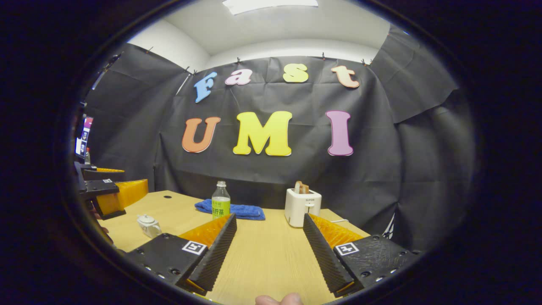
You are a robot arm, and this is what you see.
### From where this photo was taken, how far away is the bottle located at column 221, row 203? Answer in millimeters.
382 millimeters

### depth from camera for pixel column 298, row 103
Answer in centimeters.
85.7 centimeters

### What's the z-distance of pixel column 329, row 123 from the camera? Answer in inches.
30.0 inches

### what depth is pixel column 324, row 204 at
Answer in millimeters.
717 millimeters

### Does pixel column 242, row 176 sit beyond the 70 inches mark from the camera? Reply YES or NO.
NO

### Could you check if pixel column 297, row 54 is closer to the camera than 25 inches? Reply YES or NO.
NO

